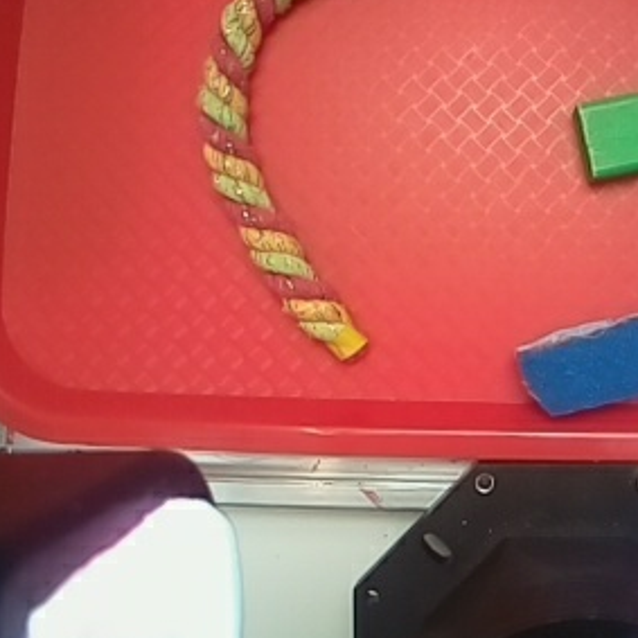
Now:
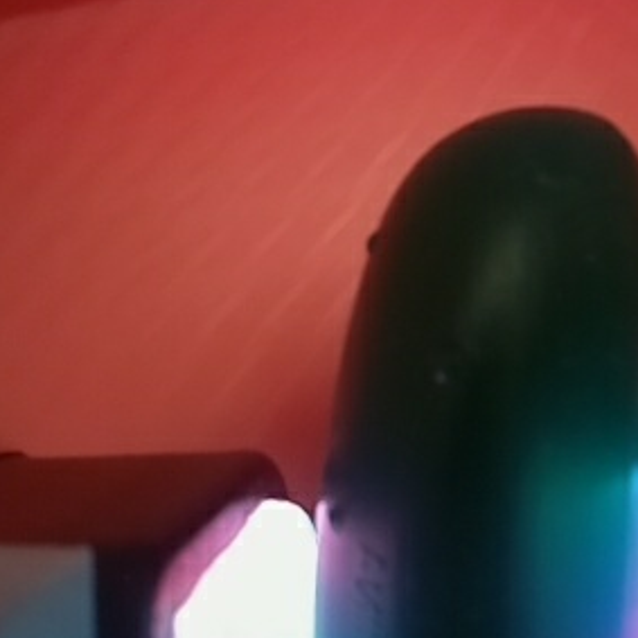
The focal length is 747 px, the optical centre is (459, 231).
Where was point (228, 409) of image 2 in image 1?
out of view
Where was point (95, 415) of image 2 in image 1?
out of view
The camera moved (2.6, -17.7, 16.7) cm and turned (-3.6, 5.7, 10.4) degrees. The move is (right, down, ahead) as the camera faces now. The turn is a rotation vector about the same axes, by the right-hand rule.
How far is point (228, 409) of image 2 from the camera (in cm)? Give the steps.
Match in image 1: out of view, so can't triangulate
Depth by eye ~ 12.0 cm
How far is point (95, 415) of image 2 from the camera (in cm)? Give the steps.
Match in image 1: out of view, so can't triangulate
Depth by eye ~ 11.9 cm
